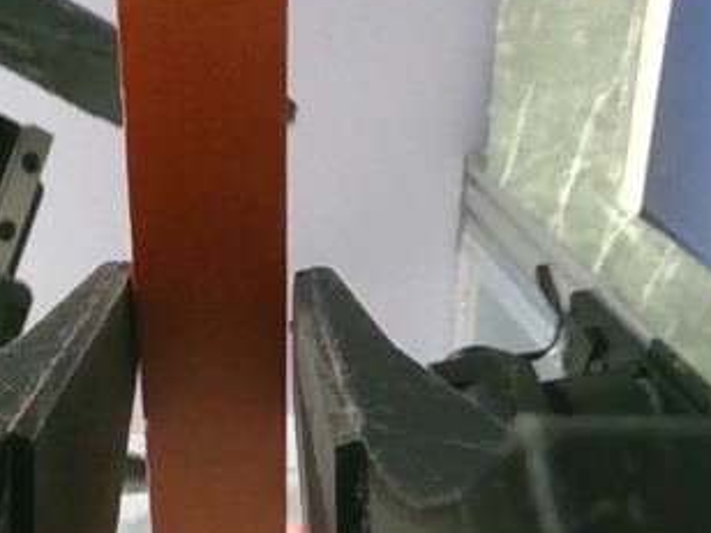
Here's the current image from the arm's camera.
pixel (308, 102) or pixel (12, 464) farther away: pixel (308, 102)
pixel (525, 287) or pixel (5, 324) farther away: pixel (525, 287)
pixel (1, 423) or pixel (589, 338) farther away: pixel (589, 338)
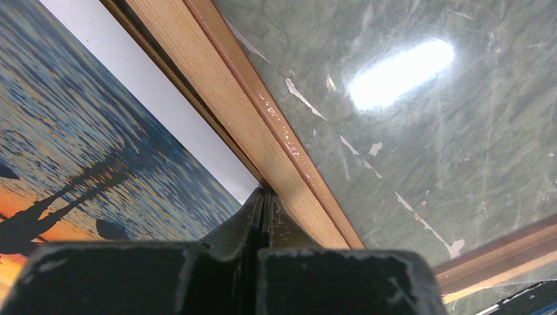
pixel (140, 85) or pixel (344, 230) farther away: pixel (344, 230)
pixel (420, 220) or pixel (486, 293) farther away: pixel (486, 293)
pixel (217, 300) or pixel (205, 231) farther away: pixel (205, 231)
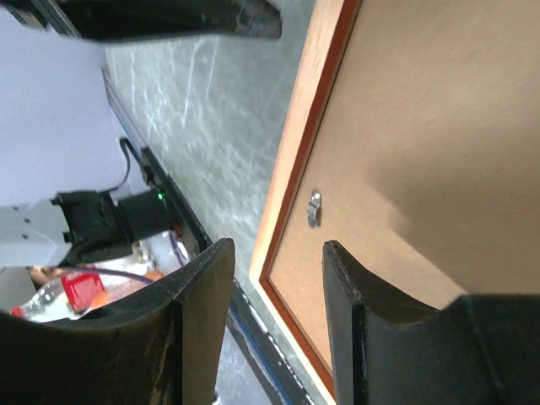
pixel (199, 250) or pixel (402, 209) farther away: pixel (199, 250)
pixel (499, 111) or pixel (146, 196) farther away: pixel (146, 196)
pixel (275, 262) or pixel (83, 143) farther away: pixel (83, 143)
